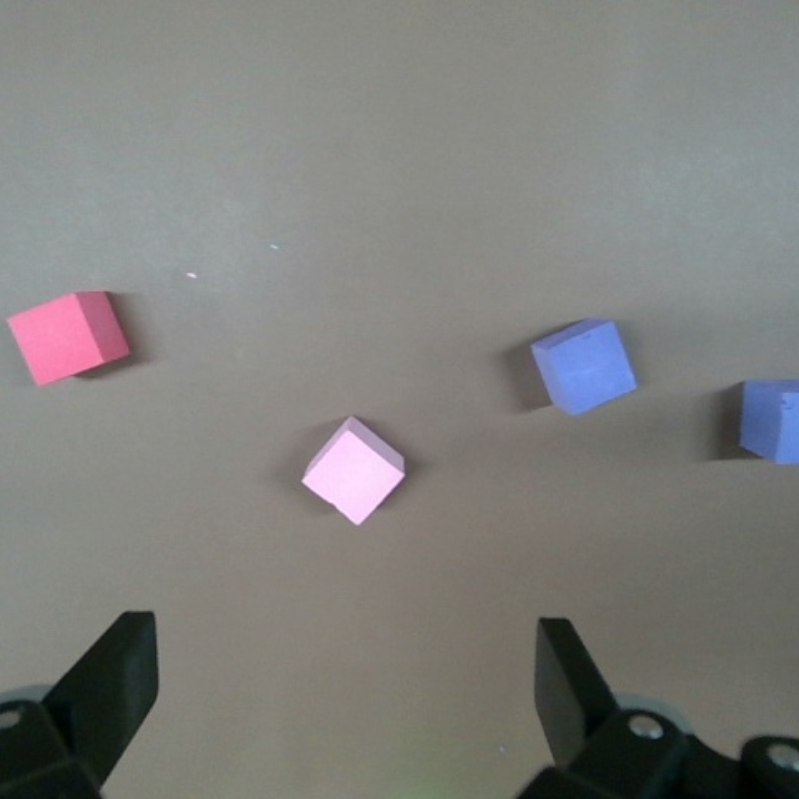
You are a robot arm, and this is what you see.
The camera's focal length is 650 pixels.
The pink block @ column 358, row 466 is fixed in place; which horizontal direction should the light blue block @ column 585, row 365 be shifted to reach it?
Left.
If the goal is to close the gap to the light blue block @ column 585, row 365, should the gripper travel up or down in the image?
Up.
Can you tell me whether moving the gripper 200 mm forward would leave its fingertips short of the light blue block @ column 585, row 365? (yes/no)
Yes.
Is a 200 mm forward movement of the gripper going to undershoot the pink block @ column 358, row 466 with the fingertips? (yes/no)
Yes.
